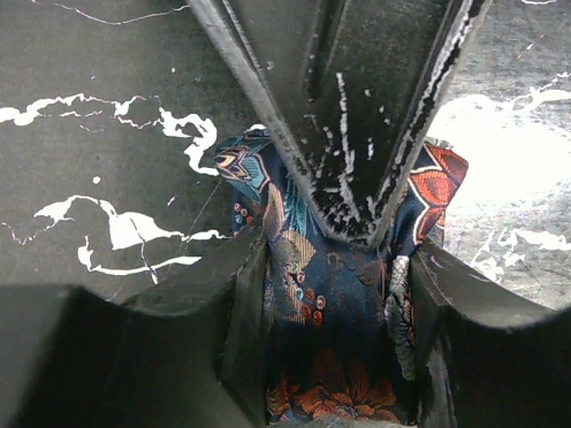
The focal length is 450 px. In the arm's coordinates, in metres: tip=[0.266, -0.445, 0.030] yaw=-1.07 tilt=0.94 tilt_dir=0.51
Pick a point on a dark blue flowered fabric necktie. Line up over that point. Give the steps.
Dark blue flowered fabric necktie: pixel (339, 329)
Spot straight below the gripper: (341, 222)
Gap right in the image ≈ 0.000 m
Gap up in the image ≈ -0.024 m
Image right, in the arm's axes = (cos(yaw), sin(yaw)) = (cos(-1.07), sin(-1.07)) = (0.480, -0.877)
Image up, in the arm's axes = (-sin(yaw), cos(yaw)) = (0.877, 0.480)
Move = gap right * image right + gap up * image up = 0.000 * (0.480, -0.877) + (-0.024) * (0.877, 0.480) = (-0.021, -0.012) m
Target = tip + move = (0.266, -0.445) + (-0.021, -0.012) = (0.245, -0.457) m
Length of the move = sqrt((-0.021)^2 + (-0.012)^2) = 0.024 m
Lined up before moving (within 0.02 m)? 0.024 >= 0.02, so no
